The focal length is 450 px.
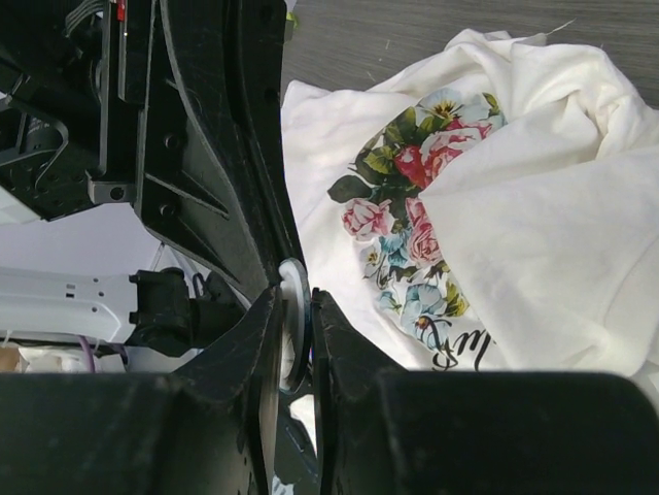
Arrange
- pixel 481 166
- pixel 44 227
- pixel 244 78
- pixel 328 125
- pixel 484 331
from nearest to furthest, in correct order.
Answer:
pixel 244 78 → pixel 481 166 → pixel 484 331 → pixel 328 125 → pixel 44 227

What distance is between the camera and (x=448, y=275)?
36.4cm

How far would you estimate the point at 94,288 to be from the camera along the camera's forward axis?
447 millimetres

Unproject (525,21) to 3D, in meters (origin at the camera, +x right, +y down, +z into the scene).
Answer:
(0.165, -0.191, 0.383)

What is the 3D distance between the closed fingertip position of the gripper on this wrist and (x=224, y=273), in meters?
0.035

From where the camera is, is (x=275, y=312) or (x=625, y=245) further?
(x=625, y=245)

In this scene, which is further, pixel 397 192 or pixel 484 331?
pixel 397 192

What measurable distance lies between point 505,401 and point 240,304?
57.4cm

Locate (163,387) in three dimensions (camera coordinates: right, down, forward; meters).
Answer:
(-0.013, 0.011, 0.033)

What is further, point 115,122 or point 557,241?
point 557,241

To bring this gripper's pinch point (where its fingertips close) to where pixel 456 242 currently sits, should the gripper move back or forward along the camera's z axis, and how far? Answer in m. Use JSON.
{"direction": "forward", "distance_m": 0.111}

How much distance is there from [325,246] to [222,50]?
0.314 metres

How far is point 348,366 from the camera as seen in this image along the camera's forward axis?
0.082m

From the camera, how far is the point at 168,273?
51.8 centimetres

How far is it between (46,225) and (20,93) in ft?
1.781

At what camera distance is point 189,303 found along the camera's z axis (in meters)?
0.521

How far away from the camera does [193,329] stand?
0.514 metres

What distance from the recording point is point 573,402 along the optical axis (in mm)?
34

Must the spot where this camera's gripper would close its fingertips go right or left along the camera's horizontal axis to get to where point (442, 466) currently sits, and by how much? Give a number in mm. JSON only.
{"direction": "right", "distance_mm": 19}

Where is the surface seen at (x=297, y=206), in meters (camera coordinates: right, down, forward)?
(-0.040, -0.049, 0.537)

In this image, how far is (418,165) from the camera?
39.8cm

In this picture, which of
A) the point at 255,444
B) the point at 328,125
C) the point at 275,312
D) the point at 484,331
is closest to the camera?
the point at 255,444

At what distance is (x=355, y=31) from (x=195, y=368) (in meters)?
0.549

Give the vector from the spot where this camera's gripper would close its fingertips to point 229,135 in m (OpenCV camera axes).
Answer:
(-0.025, -0.058, 0.012)

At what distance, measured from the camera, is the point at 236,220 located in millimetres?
160

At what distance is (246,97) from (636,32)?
0.991ft
